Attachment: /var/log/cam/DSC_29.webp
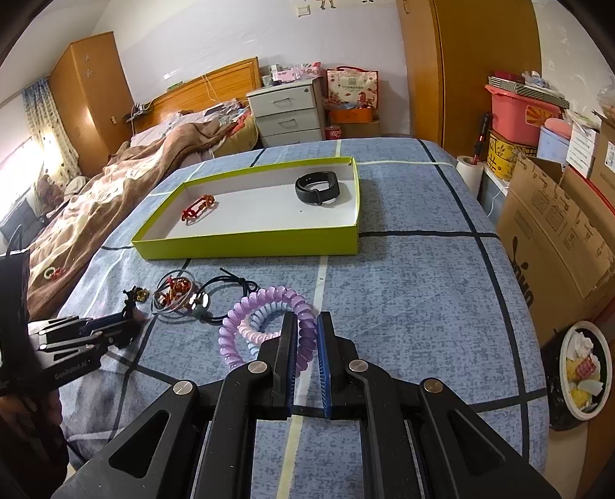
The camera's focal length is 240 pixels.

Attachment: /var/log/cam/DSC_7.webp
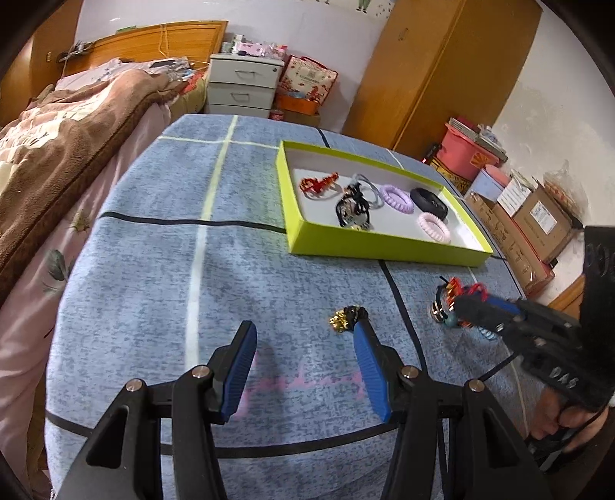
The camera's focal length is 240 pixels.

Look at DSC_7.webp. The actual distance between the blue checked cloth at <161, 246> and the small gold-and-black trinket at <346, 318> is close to 14.1 centimetres.
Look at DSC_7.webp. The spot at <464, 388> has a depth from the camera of 6.3 centimetres.
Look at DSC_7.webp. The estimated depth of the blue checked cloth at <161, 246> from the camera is 15.0 centimetres.
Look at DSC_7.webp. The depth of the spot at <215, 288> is 14.6 centimetres.
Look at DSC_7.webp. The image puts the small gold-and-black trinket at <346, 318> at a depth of 15.5 centimetres.
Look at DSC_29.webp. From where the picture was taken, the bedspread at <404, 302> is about 17.0 centimetres away.
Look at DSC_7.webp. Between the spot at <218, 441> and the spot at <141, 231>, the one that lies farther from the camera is the spot at <141, 231>.
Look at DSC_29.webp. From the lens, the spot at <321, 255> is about 21.9 centimetres away.
